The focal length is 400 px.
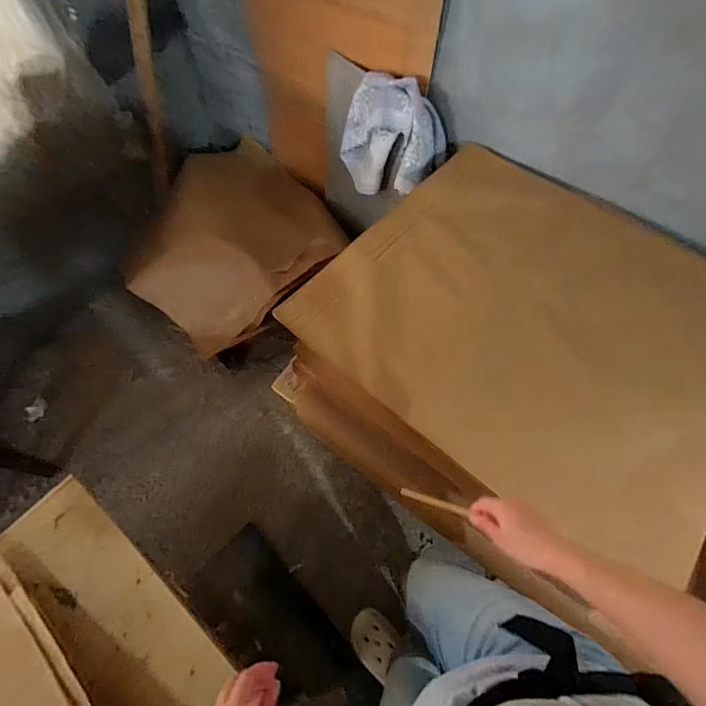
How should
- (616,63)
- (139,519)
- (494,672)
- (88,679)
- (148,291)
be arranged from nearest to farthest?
(494,672)
(88,679)
(616,63)
(139,519)
(148,291)

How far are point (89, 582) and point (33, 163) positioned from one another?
1203mm

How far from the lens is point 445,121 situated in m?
1.03

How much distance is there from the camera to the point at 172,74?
1.39 m

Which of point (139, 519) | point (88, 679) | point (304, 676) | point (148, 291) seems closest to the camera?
point (88, 679)

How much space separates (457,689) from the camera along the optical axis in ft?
1.30

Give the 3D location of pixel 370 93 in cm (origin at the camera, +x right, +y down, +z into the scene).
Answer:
(4.4, -66.3, 103.2)

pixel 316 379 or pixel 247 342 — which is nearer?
pixel 316 379

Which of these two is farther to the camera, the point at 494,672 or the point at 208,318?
the point at 208,318

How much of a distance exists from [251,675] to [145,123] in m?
1.65

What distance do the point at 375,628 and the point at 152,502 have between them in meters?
0.78

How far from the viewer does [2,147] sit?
1.09m

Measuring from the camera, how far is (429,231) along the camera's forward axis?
3.098 ft

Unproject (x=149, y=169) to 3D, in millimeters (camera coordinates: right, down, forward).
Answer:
(-771, -696, 1536)

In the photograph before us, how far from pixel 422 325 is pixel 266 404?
28.87 inches

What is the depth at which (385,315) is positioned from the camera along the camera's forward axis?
0.89 meters

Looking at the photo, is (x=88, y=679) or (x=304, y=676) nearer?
(x=88, y=679)

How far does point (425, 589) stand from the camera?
0.71 m

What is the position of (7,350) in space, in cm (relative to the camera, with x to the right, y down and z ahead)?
(-120.1, -1.0, 140.8)

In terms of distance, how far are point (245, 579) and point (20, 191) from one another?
1.34 m

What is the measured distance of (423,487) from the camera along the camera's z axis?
2.774 feet

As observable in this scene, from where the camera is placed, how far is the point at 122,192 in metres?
1.50

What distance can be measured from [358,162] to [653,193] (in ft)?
2.48
